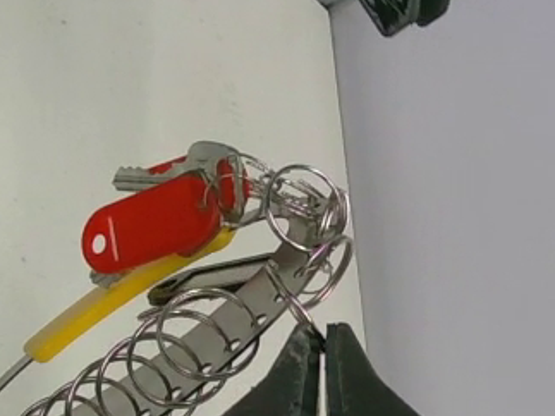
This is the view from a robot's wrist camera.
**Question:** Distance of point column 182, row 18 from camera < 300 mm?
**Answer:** No

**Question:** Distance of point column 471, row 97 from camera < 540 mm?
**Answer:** No

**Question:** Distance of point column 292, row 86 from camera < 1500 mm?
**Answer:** Yes

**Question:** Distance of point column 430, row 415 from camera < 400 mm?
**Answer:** No

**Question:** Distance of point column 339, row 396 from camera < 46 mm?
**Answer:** No

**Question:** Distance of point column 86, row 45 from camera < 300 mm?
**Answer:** No

